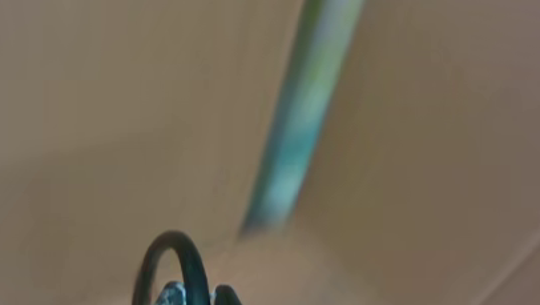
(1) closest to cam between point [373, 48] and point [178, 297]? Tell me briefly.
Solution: Point [178, 297] is closest.
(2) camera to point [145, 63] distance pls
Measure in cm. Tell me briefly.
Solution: The camera is 29.7 centimetres from point [145, 63].
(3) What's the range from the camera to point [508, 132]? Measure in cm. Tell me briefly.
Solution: Roughly 33.4 centimetres from the viewpoint.
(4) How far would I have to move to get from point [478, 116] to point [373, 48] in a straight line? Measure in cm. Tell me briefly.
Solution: Somewhere around 10.3 centimetres.
